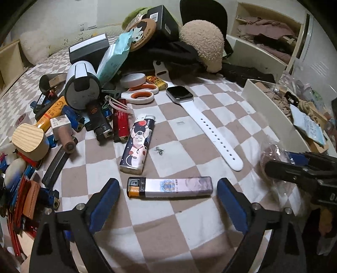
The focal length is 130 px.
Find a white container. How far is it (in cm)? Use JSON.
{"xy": [272, 111], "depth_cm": 18.2}
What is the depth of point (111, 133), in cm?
14.6
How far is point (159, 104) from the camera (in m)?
0.195
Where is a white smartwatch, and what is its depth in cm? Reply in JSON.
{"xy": [179, 94], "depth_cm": 20.2}
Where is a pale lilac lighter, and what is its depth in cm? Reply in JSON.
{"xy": [170, 187], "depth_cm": 11.0}
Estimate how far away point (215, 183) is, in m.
0.123
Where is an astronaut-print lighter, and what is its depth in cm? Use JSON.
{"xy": [137, 145], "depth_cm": 13.7}
